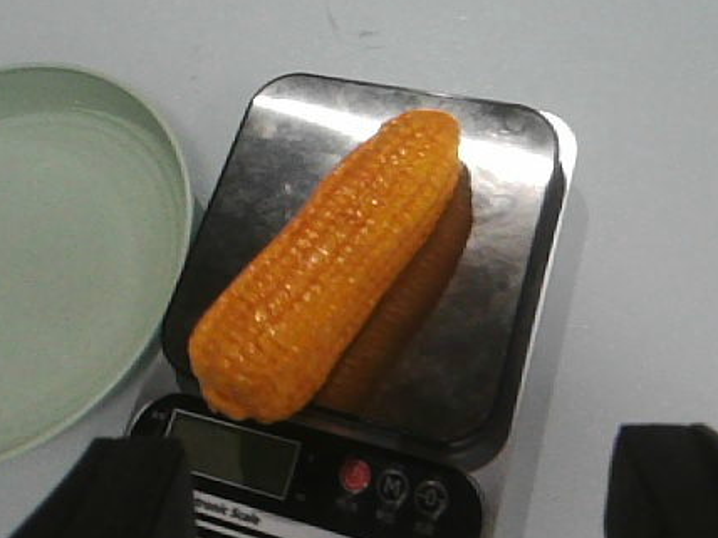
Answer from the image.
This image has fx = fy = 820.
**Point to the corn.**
(x=329, y=263)

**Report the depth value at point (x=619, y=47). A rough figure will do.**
38cm

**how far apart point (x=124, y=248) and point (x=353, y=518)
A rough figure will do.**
17cm

